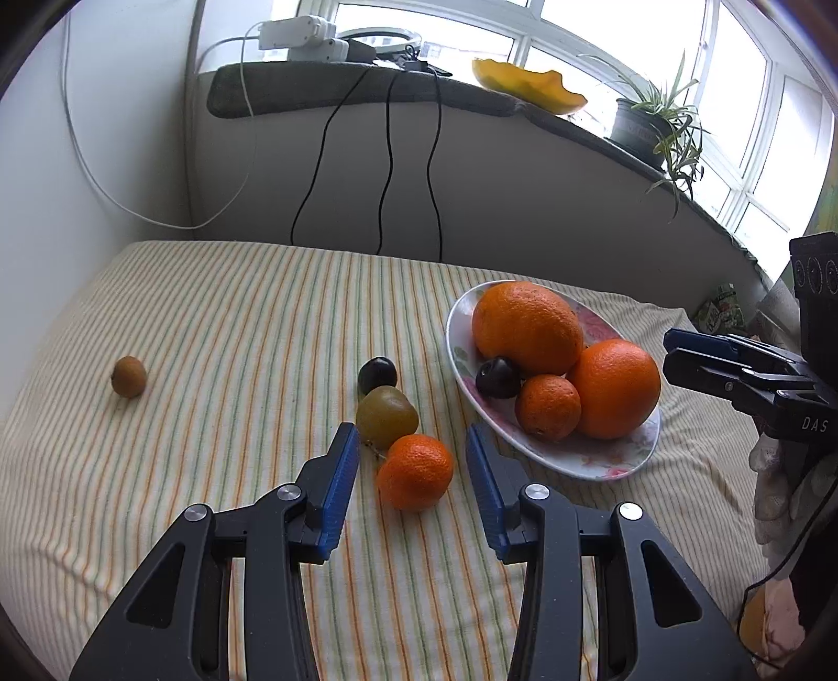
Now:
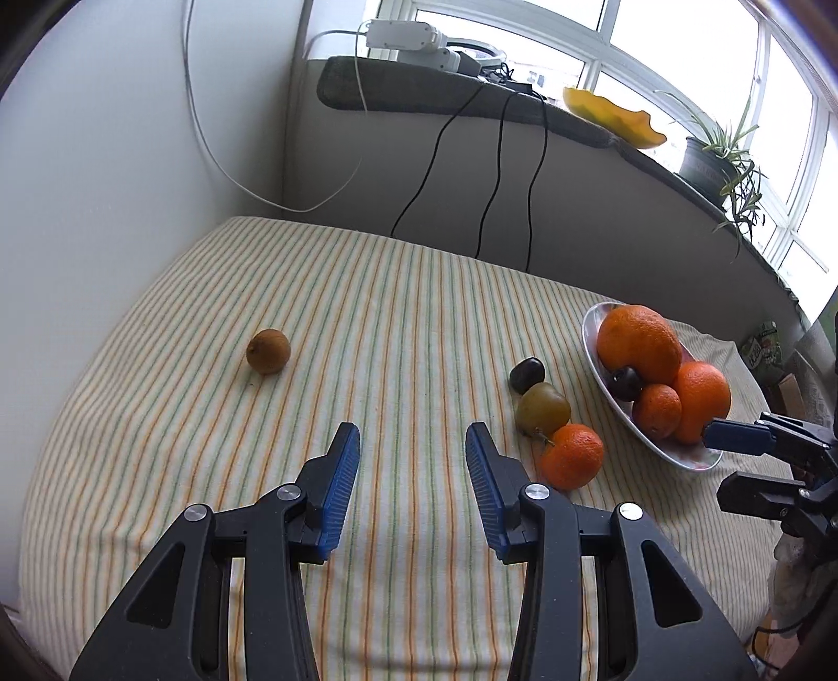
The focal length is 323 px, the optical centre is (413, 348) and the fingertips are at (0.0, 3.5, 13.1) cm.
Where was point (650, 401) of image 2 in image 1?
[530, 398]
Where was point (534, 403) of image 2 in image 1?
[367, 412]
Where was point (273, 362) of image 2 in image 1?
[131, 387]
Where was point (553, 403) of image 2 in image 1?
[390, 411]
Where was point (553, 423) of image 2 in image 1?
[390, 434]
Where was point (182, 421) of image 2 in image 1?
[70, 446]
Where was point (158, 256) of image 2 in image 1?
[62, 295]
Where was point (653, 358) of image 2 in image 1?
[532, 343]
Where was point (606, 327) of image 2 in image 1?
[477, 312]
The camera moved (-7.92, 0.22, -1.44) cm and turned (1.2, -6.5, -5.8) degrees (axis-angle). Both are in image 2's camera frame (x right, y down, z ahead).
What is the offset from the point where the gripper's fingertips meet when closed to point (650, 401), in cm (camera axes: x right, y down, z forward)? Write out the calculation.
Same point in image 1: (530, 398)
Lens distortion: too large to triangulate
Depth ≈ 16.9 cm
Right of the camera ≈ 15.7 cm
Down from the camera ≈ 3.5 cm
From the fingertips = (right, down, depth) − fingertips = (15.7, 3.5, 16.9) − (0.0, 3.5, 13.1) = (15.7, 0.0, 3.8) cm
Would closing now pinch that exact spot? no
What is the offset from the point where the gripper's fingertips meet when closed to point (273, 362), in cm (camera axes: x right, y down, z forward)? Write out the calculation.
Same point in image 1: (131, 387)
Lens distortion: too large to triangulate
Depth ≈ 17.3 cm
Right of the camera ≈ -8.1 cm
Down from the camera ≈ 0.8 cm
From the fingertips = (right, down, depth) − fingertips = (-8.1, 0.8, 17.3) − (0.0, 3.5, 13.1) = (-8.1, -2.7, 4.2) cm
Would closing now pinch that exact spot? no
